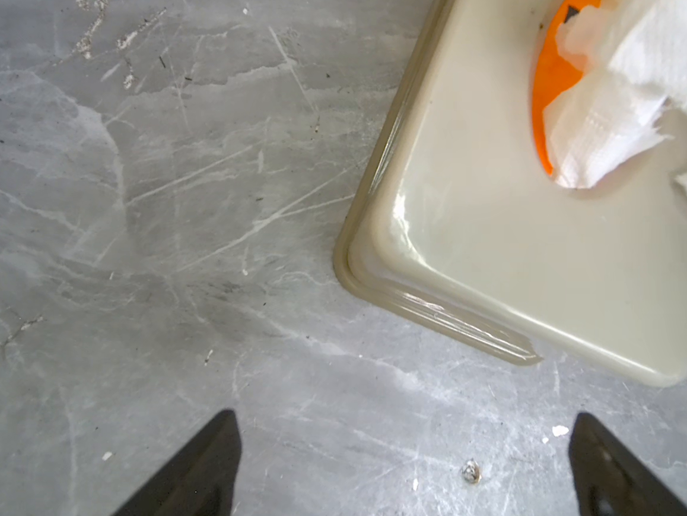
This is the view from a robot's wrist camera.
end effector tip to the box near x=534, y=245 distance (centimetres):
7
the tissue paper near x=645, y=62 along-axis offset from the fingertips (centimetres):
4
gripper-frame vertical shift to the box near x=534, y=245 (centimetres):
up by 2
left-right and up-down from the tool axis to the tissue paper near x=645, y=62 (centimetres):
right by 6; up by 7
